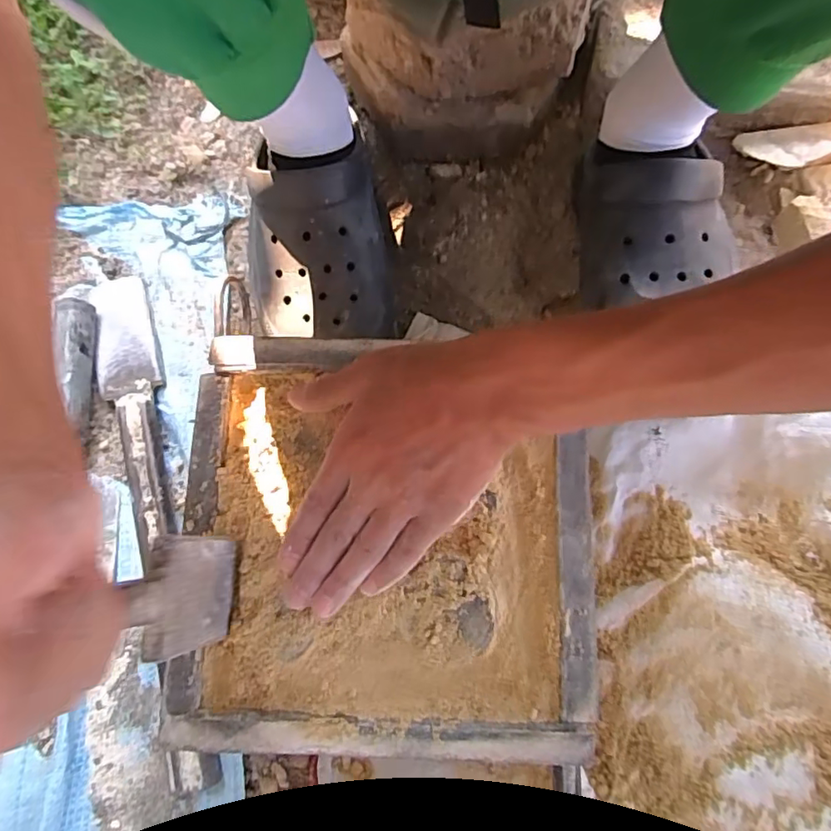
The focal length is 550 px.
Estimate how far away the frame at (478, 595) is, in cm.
33.0
